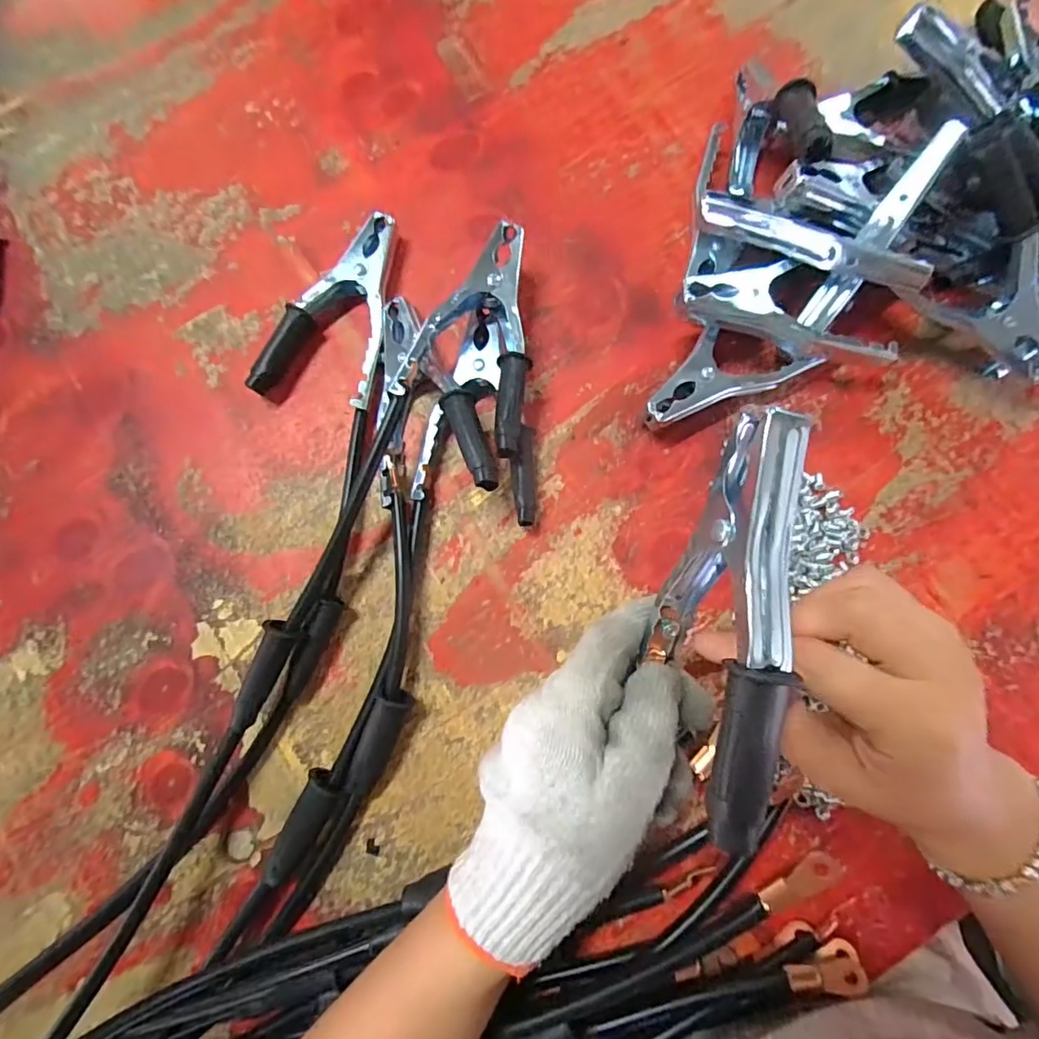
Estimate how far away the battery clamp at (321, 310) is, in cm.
35.4
